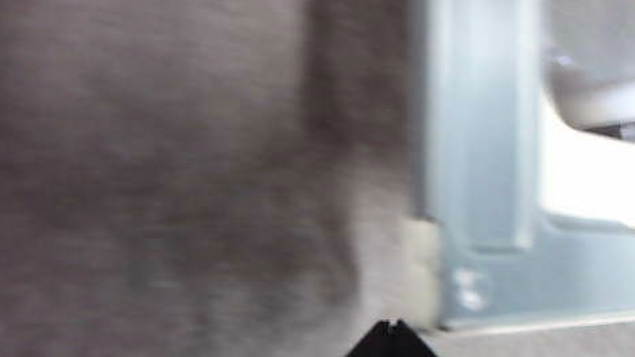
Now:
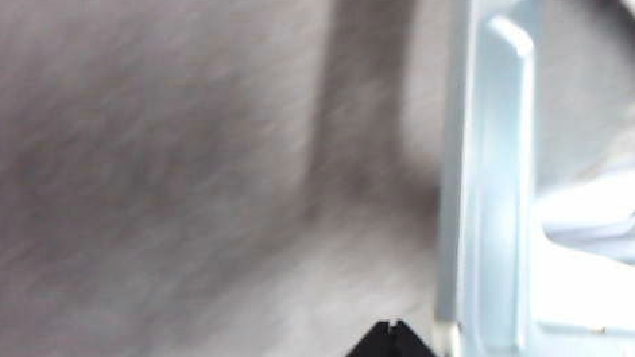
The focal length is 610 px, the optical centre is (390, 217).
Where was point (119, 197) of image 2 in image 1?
[152, 109]
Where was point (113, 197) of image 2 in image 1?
[145, 109]
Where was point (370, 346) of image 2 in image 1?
on the gripper
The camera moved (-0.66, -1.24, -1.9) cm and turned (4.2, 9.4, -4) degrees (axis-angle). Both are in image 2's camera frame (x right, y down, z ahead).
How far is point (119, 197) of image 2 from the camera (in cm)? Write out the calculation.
Same point in image 1: (152, 109)
Lens distortion: small
With the camera's turn undone = (152, 109) rotated by (-4.2, -9.4, 4) degrees = (39, 127)
Parallax in x = 39 − 119 = -80 px
Pixels from centre = 39 − 390 = -351 px
Depth = (focal length × move right − pixels from centre × move ahead) / parallax = (610 × (-0.66) − (-351) × (-1.9)) / (-80) = (-402.6 − 666.9) / (-80) = -1069.5 / (-80) = 13.4 cm
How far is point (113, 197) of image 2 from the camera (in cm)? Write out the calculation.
Same point in image 1: (145, 109)
Lens distortion: small
With the camera's turn undone = (145, 109) rotated by (-4.2, -9.4, 4) degrees = (31, 126)
Parallax in x = 31 − 113 = -82 px
Pixels from centre = 31 − 390 = -359 px
Depth = (focal length × move right − pixels from centre × move ahead) / parallax = (610 × (-0.66) − (-359) × (-1.9)) / (-82) = (-402.6 − 682.1) / (-82) = -1084.7 / (-82) = 13.2 cm
